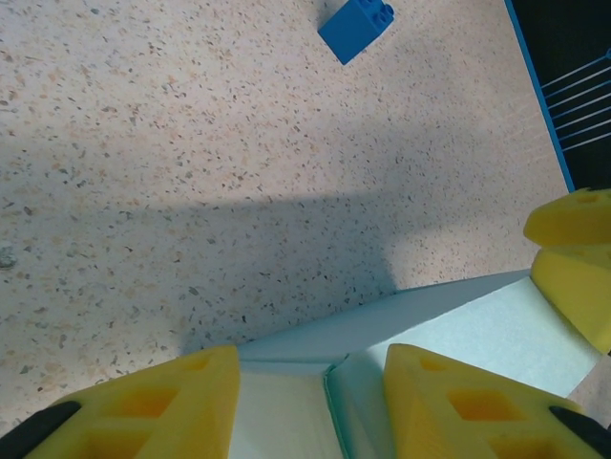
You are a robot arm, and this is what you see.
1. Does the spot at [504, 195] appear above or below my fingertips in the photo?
The spot at [504, 195] appears above the fingertips in the photo.
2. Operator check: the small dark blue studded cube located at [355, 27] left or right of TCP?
With respect to the fingers, the small dark blue studded cube located at [355, 27] is located on the right.
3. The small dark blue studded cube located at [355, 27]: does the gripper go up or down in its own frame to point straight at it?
To aim directly at the small dark blue studded cube located at [355, 27], the end effector must shift, in its own frame, up.
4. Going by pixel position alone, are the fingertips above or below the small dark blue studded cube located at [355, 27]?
In the photo, the fingertips are below the small dark blue studded cube located at [355, 27].
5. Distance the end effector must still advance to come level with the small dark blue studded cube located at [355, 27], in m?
Depth-wise, along the approach, the small dark blue studded cube located at [355, 27] lies in front of the fingers by 0.231 m.
